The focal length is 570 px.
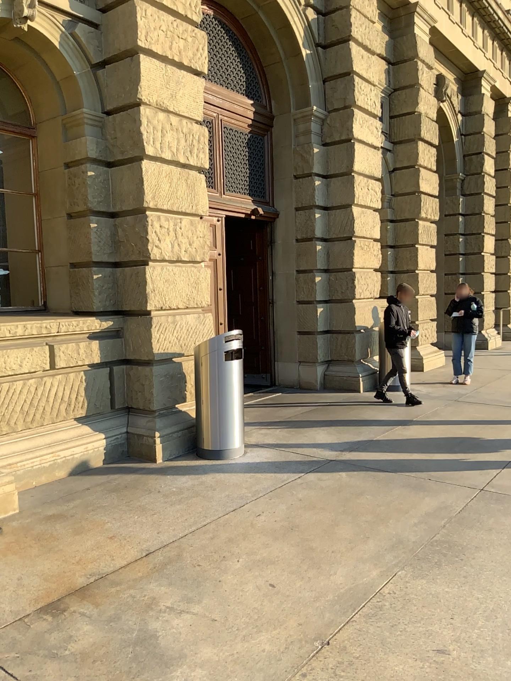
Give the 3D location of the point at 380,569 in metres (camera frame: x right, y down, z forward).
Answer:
(0.74, 1.38, 3.30)

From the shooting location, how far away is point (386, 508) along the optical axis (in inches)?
165

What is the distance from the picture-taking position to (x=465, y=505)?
164 inches

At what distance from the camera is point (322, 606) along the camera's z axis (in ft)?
9.59

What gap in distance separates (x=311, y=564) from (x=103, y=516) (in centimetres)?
165

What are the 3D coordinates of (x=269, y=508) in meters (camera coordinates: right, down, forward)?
(0.11, 1.32, 4.27)

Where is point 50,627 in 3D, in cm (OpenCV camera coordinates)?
(-101, 147, 281)

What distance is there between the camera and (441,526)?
3844mm

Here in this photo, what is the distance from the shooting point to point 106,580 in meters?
3.24

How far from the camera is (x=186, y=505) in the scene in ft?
14.3

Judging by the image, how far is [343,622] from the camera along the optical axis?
2.79 meters

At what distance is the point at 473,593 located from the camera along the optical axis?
3.03 metres

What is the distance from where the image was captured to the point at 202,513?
420 cm

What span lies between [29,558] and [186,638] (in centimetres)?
139
